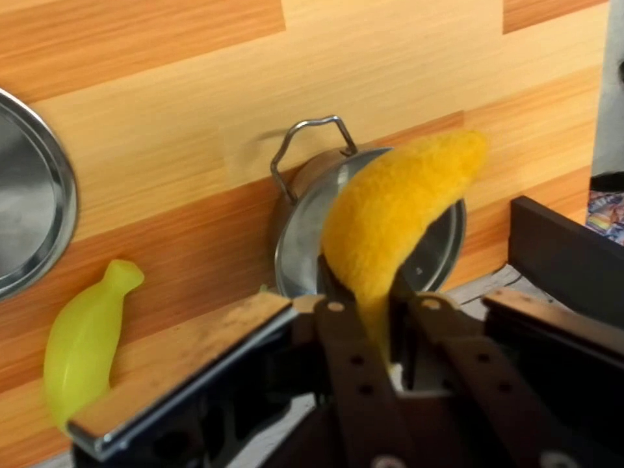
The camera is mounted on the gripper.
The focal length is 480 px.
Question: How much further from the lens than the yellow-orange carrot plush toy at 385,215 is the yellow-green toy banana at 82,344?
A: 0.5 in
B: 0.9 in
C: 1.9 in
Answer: C: 1.9 in

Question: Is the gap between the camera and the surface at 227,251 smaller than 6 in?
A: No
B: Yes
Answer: A: No

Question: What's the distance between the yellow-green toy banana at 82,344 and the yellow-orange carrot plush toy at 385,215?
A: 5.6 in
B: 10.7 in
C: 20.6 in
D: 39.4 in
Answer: A: 5.6 in

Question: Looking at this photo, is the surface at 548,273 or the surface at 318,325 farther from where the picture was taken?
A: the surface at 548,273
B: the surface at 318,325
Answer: A: the surface at 548,273

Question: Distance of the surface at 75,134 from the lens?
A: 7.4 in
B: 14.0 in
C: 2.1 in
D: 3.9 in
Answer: A: 7.4 in

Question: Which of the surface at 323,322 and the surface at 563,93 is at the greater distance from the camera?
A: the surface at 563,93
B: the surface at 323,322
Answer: A: the surface at 563,93

